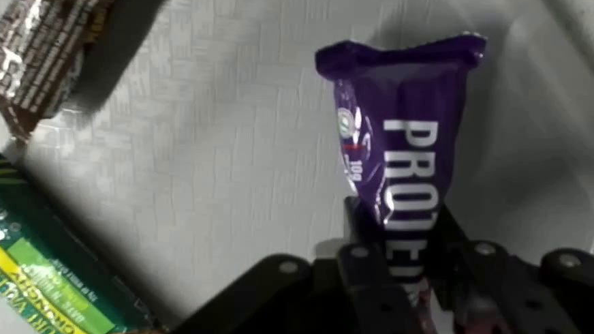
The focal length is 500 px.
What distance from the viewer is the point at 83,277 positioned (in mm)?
206

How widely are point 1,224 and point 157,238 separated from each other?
60 mm

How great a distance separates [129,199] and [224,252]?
4.6cm

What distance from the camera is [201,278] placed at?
221 millimetres

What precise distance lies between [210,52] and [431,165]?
0.09 meters

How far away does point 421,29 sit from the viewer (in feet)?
0.56

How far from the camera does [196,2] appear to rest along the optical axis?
17.6 cm

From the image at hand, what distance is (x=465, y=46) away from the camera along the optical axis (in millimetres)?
136

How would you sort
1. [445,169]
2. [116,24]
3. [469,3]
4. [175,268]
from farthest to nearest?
[175,268]
[116,24]
[469,3]
[445,169]

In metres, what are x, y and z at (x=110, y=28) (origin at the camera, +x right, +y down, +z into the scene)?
(-0.068, -0.050, 0.184)

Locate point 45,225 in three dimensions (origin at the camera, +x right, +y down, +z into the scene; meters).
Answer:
(-0.103, 0.024, 0.206)

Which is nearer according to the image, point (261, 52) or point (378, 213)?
point (378, 213)

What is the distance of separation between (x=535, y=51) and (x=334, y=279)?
0.311 ft

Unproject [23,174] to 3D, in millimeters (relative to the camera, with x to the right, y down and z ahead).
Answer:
(-116, 3, 213)

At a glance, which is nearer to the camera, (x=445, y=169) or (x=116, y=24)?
(x=445, y=169)

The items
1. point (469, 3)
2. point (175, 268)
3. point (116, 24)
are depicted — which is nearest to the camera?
point (469, 3)

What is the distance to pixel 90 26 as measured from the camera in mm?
160

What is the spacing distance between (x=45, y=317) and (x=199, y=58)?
0.13 m

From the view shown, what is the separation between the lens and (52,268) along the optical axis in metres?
0.20

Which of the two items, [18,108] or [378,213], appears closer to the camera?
[378,213]

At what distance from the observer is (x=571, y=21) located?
6.48 inches

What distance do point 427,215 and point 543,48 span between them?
0.210 feet

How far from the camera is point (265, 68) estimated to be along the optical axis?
0.18 meters
